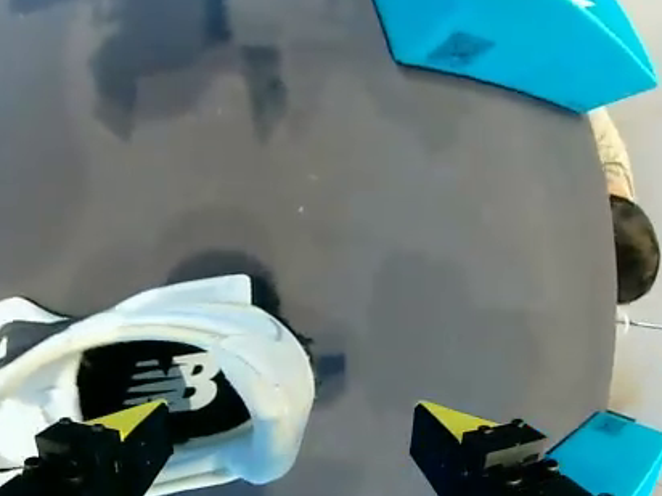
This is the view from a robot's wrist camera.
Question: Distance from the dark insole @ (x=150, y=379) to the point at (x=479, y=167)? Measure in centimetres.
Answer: 28.0 cm

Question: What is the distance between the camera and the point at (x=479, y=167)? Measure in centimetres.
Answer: 26.2 cm

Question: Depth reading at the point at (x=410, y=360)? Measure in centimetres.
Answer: 22.9 cm

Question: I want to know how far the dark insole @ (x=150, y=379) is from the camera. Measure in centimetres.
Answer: 13.8 cm

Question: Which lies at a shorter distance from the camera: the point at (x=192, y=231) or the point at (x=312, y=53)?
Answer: the point at (x=192, y=231)

